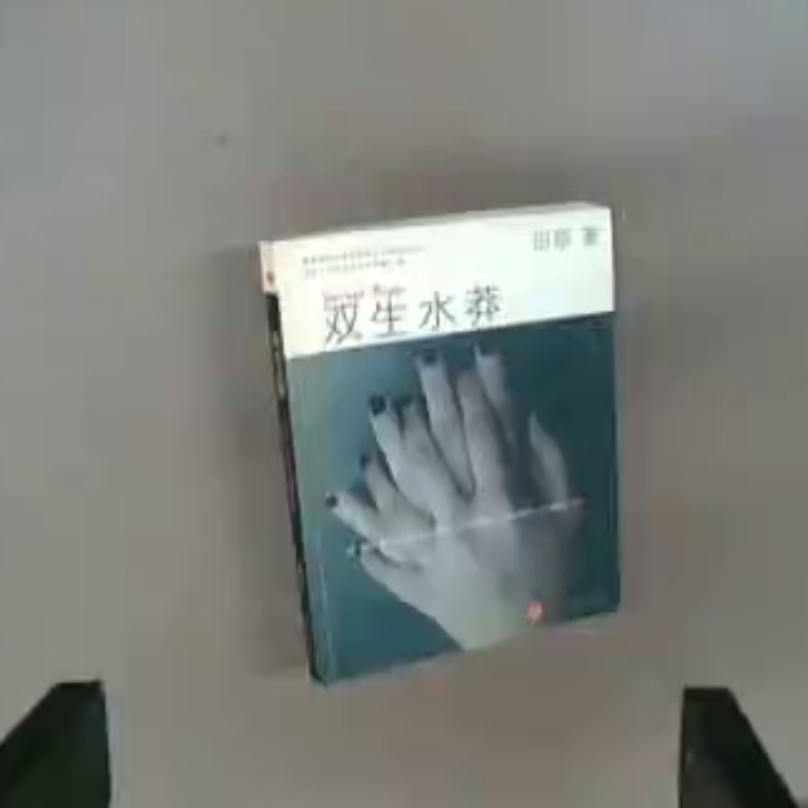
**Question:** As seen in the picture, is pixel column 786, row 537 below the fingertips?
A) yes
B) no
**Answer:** B)

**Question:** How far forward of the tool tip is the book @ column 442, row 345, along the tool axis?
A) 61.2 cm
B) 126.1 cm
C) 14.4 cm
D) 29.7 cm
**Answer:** D)

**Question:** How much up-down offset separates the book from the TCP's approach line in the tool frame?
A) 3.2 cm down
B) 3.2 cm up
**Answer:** B)

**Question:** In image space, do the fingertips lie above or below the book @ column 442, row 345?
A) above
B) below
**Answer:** B)

